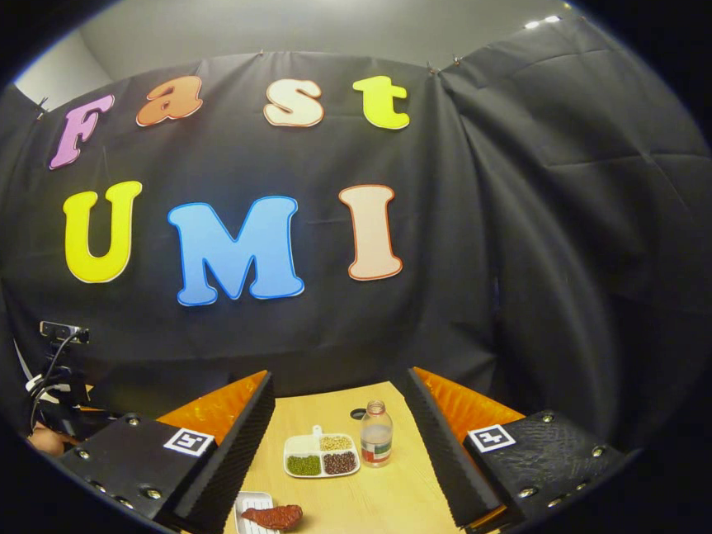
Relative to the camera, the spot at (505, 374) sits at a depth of 72.1 centimeters.
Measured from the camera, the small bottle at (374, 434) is 37.5 centimeters away.
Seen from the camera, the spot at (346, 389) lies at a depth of 71.8 centimeters.
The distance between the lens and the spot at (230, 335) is 62.1 centimeters.
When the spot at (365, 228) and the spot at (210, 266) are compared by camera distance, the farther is the spot at (365, 228).
